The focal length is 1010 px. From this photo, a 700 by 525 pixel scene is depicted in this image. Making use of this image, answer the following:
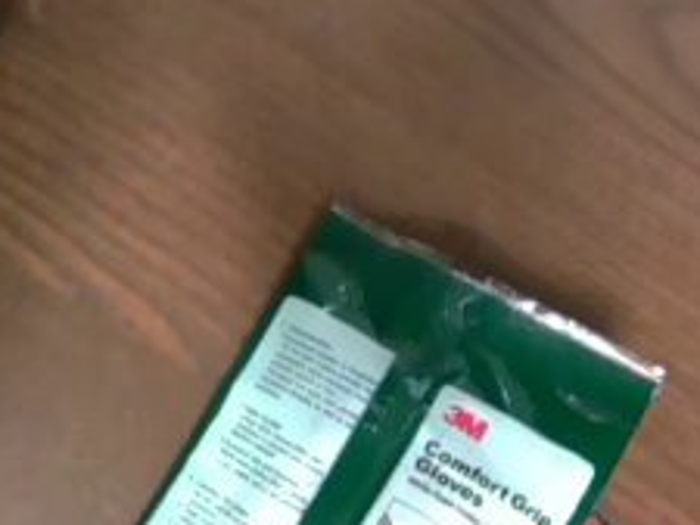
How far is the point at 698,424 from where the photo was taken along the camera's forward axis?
448mm

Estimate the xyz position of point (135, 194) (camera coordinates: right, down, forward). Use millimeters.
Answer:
(-89, -28, 410)

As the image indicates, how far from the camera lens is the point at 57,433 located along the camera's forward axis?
381 mm

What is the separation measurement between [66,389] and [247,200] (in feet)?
0.35

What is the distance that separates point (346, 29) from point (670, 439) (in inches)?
8.66

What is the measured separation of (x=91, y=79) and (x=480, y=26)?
0.17 m

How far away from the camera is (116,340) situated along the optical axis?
39.5 centimetres

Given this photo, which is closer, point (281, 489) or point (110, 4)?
point (281, 489)

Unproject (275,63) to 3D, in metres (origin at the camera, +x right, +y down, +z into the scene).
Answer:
(-0.034, -0.086, 0.439)

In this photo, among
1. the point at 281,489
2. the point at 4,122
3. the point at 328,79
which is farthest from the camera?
the point at 328,79

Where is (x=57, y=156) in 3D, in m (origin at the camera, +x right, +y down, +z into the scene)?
(-0.121, -0.044, 0.405)

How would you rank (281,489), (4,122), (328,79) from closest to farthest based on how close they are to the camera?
(281,489)
(4,122)
(328,79)

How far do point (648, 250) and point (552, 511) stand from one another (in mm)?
143

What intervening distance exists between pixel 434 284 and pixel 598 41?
155mm

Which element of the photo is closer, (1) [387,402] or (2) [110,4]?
(1) [387,402]

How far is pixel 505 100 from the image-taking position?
1.514 feet

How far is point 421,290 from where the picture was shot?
0.40 metres

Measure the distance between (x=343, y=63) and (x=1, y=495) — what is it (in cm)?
23.1

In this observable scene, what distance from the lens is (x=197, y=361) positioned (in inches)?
15.79

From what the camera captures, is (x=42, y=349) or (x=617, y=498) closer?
(x=42, y=349)

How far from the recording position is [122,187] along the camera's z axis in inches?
16.11

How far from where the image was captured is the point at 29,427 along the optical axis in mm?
379

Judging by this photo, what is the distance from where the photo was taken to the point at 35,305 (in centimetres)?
39.0
